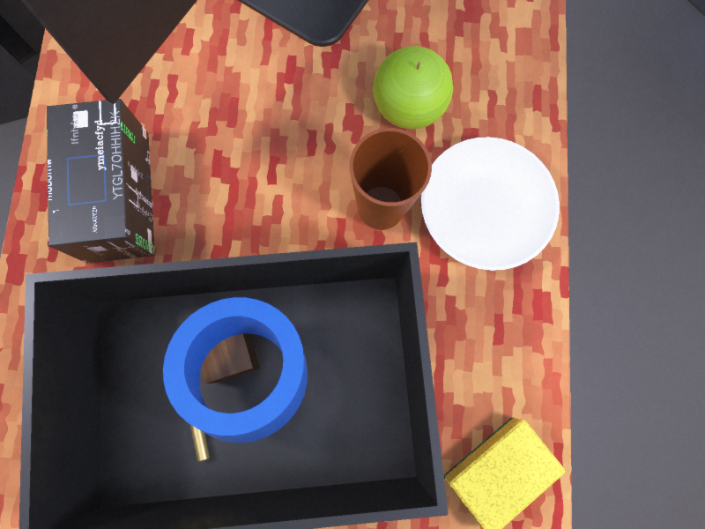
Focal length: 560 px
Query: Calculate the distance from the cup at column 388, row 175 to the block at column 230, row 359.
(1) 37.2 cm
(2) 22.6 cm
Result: (2)
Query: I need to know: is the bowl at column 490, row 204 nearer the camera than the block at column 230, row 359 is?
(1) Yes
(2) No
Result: (2)
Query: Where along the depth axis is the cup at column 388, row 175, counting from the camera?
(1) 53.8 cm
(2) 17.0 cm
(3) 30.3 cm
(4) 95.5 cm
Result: (1)
